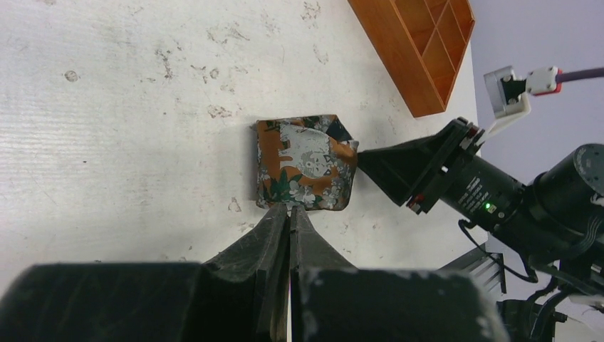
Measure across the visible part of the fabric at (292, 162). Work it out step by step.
Real span ≈ 8.5 cm
Edges: (258, 162), (356, 162)
Span in the image = 356 − 258 = 98 px
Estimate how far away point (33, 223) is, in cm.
17.3
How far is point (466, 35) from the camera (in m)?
0.54
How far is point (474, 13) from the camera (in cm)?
73.0
